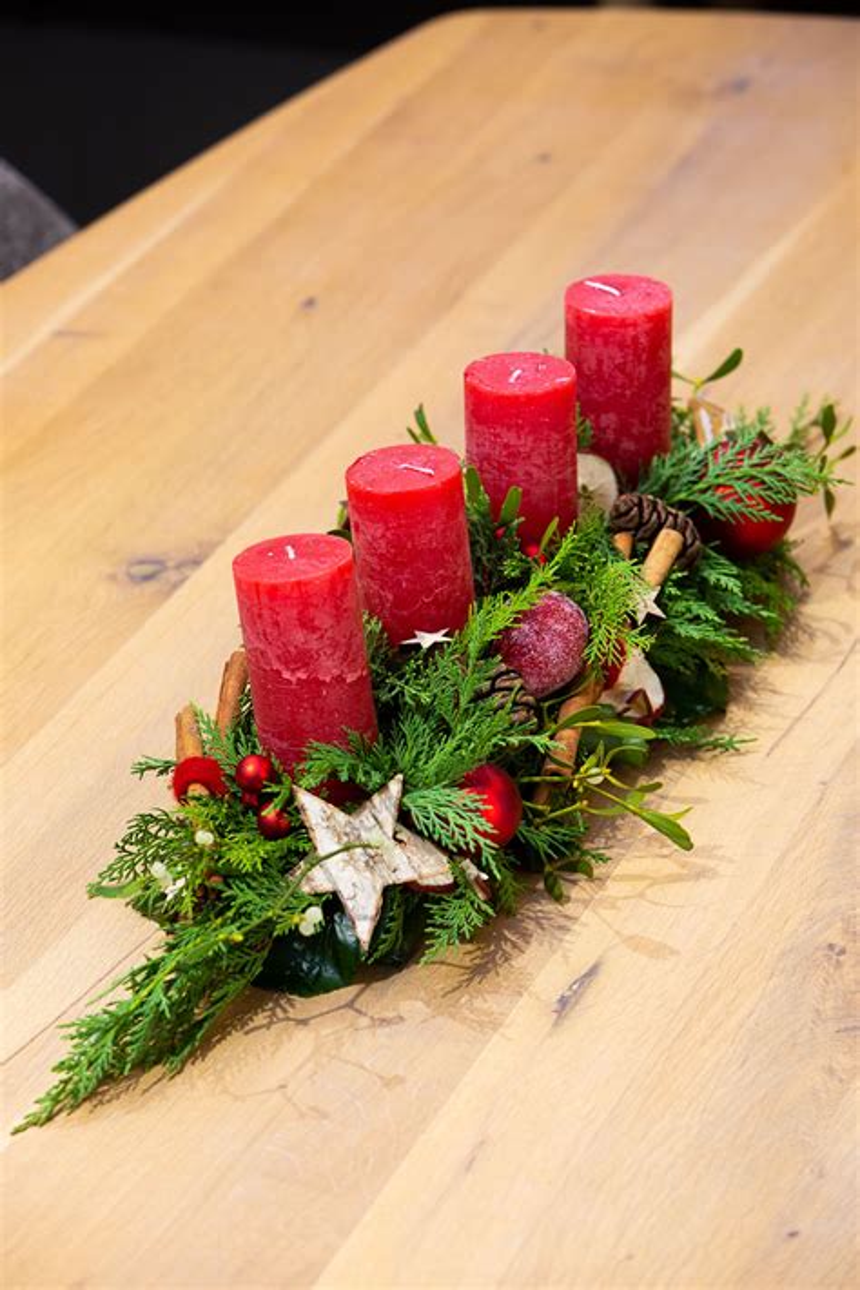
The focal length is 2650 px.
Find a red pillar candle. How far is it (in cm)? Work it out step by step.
Location: (303, 643)
Opposite edges: (293, 536), (300, 761)
Size in the image = √((300 − 293)² + (761 − 536)²) = 225 px
Physical size ≈ 11.0 cm
Depth = focal length × physical size / size in the image = 2650 × 11.0 / 225 = 129.6 cm
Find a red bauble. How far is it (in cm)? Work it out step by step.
Location: (748, 527)
Opposite edges: (726, 439), (759, 554)
Size in the image = √((759 − 726)² + (554 − 439)²) = 120 px
Physical size ≈ 6.9 cm
Depth = focal length × physical size / size in the image = 2650 × 6.9 / 120 = 152.4 cm
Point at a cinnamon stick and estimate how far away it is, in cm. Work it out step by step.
Location: (592, 688)
Opposite edges: (537, 804), (672, 528)
Size in the image = √((672 − 537)² + (804 − 528)²) = 307 px
Physical size ≈ 16.9 cm
Depth = focal length × physical size / size in the image = 2650 × 16.9 / 307 = 145.9 cm
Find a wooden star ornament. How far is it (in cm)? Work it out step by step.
Location: (367, 855)
Opposite edges: (296, 804), (447, 886)
Size in the image = √((447 − 296)² + (886 − 804)²) = 172 px
Physical size ≈ 8.3 cm
Depth = focal length × physical size / size in the image = 2650 × 8.3 / 172 = 127.9 cm
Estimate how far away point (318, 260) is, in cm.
205.4
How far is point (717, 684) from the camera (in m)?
1.48
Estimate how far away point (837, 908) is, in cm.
134.2
